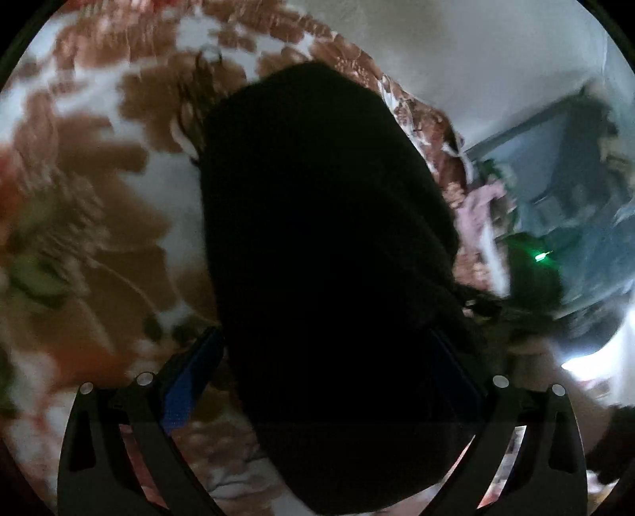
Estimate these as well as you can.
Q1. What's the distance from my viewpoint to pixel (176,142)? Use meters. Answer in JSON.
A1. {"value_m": 0.158}

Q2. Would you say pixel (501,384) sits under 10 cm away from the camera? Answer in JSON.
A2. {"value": true}

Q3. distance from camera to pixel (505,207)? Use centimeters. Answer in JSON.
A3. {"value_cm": 88.2}

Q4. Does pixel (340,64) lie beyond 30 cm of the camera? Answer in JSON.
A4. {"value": true}

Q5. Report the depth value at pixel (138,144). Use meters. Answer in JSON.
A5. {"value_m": 0.132}

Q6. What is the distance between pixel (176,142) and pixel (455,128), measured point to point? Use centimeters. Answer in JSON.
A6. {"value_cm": 105.1}

